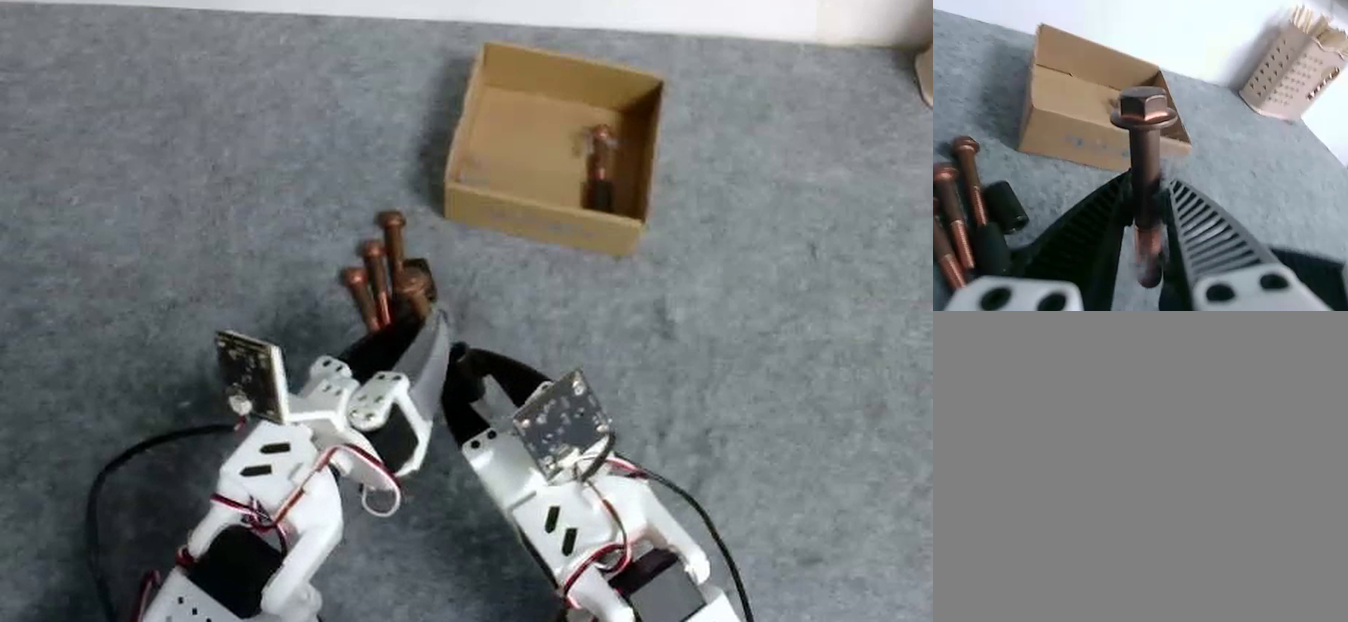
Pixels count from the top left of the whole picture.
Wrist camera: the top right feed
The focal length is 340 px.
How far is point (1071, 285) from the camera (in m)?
0.07
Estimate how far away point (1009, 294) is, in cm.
7.1
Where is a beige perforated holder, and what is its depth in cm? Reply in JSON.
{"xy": [1291, 70], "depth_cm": 53.3}
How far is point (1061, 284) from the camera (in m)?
0.07
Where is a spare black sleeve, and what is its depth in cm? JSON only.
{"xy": [1007, 206], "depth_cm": 22.1}
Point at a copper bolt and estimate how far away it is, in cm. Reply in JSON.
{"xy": [1143, 109], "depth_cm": 10.0}
